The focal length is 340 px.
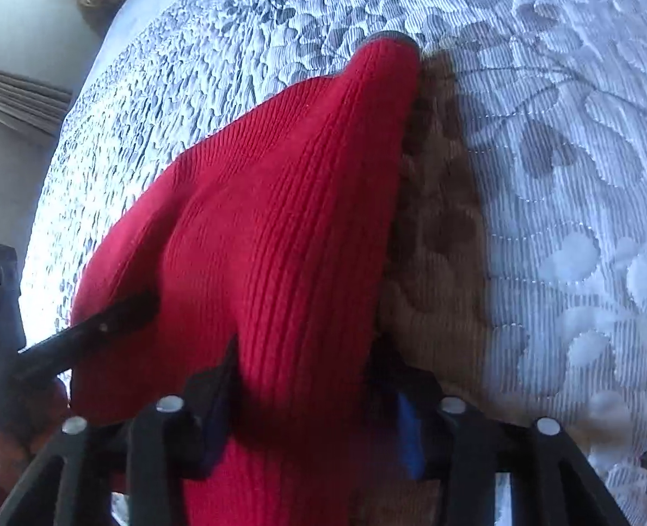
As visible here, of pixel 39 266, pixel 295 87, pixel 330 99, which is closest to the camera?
pixel 330 99

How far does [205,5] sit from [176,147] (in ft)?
0.92

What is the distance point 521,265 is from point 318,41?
20.1 centimetres

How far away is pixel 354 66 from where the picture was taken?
12.3cm

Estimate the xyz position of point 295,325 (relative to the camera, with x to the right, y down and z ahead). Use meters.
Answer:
(-0.008, 0.017, 0.090)

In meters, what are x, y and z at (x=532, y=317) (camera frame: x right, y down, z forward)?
(0.067, 0.017, 0.091)

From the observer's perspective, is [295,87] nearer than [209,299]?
No

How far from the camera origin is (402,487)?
0.335 feet

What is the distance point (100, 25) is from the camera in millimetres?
1173

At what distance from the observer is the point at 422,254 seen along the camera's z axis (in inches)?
4.76

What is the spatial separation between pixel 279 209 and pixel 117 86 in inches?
23.84

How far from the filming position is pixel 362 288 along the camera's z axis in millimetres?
99

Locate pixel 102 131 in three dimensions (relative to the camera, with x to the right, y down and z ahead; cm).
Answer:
(-37.4, -22.4, 44.6)

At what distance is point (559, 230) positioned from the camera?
0.295 ft

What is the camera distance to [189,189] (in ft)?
0.65

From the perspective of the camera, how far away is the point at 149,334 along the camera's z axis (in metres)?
0.16

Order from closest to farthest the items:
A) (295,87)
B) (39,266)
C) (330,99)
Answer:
1. (330,99)
2. (295,87)
3. (39,266)

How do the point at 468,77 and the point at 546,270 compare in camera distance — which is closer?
the point at 546,270

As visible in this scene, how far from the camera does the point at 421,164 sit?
12.9 cm

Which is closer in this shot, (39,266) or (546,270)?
(546,270)

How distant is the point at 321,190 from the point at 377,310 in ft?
0.18

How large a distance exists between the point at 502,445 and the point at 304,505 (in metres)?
0.06

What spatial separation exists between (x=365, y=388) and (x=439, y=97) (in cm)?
12.3
